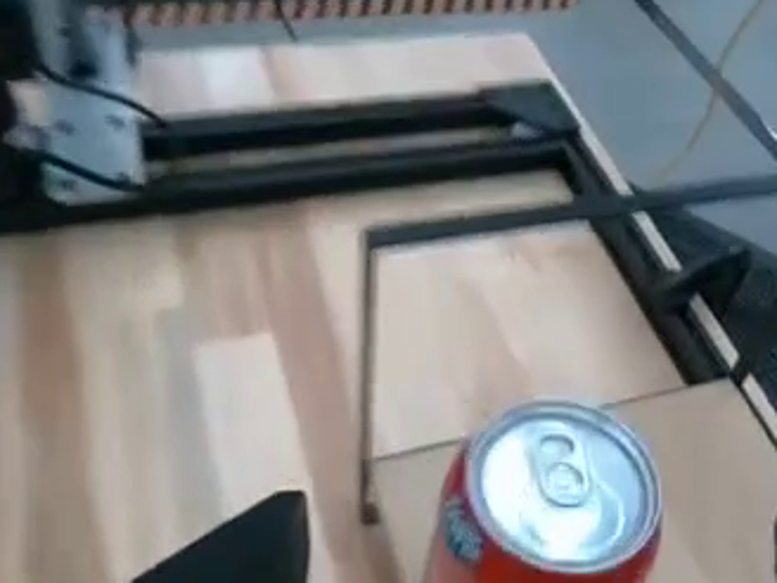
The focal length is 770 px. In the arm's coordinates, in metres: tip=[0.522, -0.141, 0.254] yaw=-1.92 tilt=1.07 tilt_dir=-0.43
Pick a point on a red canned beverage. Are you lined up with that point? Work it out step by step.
Red canned beverage: pixel (546, 539)
Going straight down, the gripper lands: below the image
Offset right in the image ≈ 0.022 m
Offset up in the image ≈ 0.053 m
Image right, in the arm's axes = (cos(yaw), sin(yaw)) = (cos(-1.92), sin(-1.92)) = (-0.342, -0.940)
Image up, in the arm's axes = (-sin(yaw), cos(yaw)) = (0.940, -0.342)
Move = offset right * image right + offset up * image up = 0.022 * (-0.342, -0.940) + 0.053 * (0.940, -0.342) = (0.042, -0.039) m
New position = tip + move = (0.522, -0.141) + (0.042, -0.039) = (0.564, -0.180) m
Length of the move = sqrt(0.042^2 + (-0.039)^2) = 0.057 m
Lined up (within 0.02 m)? 0.057 >= 0.02, so no
